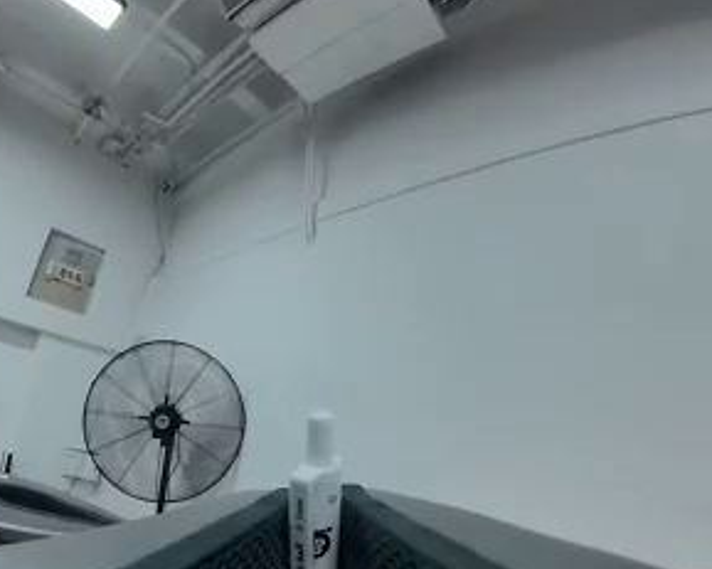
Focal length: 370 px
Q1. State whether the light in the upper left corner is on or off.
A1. On

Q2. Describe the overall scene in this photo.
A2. The view looks up from a gripper into a plain, white-walled room with pipes along the ceiling. A large round fan on a stand is at the lower left, and a white marker-like object stands between the dark gripper fingers at the bottom. A white boxy unit hangs near the ceiling, with a bright light in the upper left corner.

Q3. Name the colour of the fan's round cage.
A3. Black

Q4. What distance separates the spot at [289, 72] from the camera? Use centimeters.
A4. ~177cm

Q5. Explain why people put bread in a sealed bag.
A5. A sealed bag keeps the bread from drying out and going stale quickly.

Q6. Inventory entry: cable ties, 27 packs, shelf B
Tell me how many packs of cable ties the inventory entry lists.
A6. The entry lists 27 packs of cable ties.

